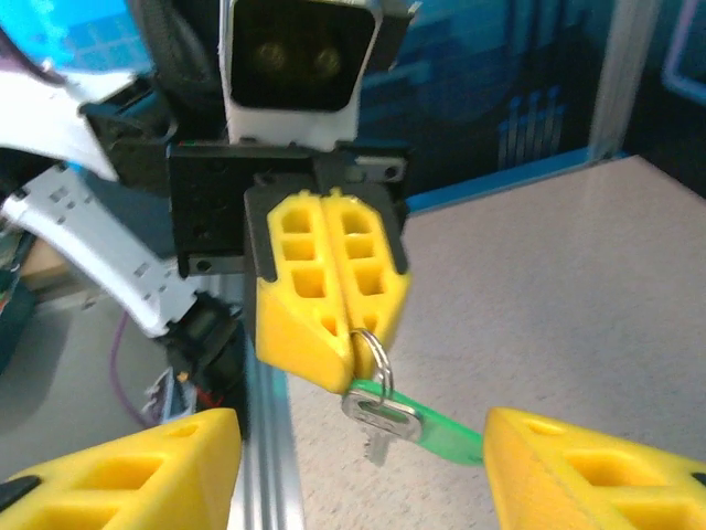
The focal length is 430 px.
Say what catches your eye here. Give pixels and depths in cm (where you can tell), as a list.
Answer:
- keyring (375,351)
- key (402,422): 12.0 cm

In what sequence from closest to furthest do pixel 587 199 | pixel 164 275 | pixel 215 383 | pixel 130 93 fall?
pixel 130 93 → pixel 164 275 → pixel 215 383 → pixel 587 199

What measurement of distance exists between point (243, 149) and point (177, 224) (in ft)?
0.128

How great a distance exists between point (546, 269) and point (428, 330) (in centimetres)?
20.6

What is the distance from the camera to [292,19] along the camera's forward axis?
0.124m

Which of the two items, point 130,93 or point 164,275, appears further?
point 164,275

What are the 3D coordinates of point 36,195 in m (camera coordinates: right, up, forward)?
(-0.296, 0.068, 0.398)

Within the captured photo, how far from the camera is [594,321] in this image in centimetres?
56.2

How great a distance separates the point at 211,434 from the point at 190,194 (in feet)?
0.340

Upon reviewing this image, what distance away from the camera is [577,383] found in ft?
1.661

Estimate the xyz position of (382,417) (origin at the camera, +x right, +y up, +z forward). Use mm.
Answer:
(8, -42, 123)

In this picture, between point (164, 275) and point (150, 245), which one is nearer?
point (164, 275)

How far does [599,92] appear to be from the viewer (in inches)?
31.31

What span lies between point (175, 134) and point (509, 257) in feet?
1.818

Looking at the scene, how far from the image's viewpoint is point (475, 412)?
0.503m

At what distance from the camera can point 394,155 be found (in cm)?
18.5

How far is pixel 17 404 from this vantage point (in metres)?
0.637

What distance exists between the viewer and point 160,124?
0.251 metres
